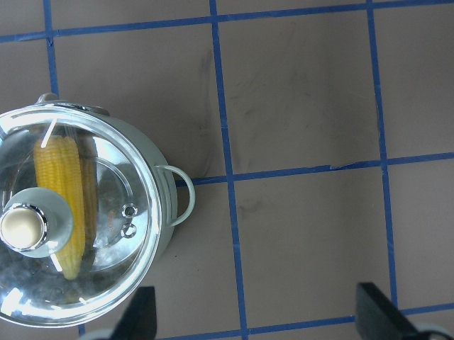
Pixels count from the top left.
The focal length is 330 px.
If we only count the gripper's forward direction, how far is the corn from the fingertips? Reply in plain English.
Around 242mm forward.

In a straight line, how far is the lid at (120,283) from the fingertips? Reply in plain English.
Something like 268mm.

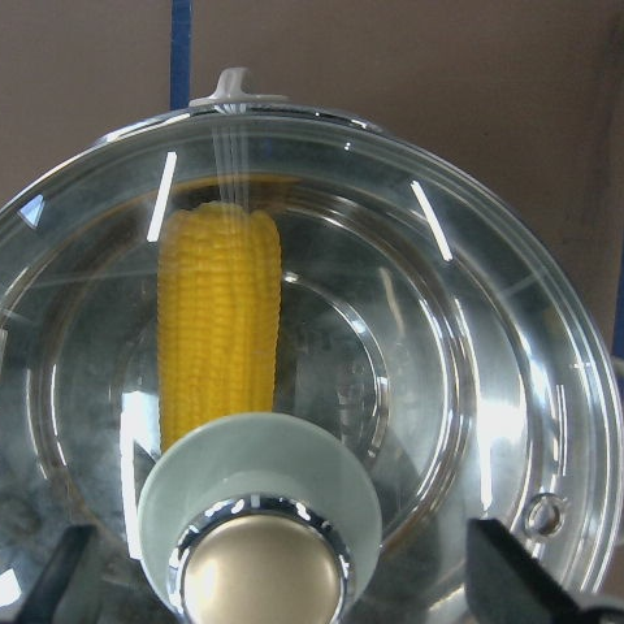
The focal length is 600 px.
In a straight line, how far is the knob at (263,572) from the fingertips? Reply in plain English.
Something like 19mm.

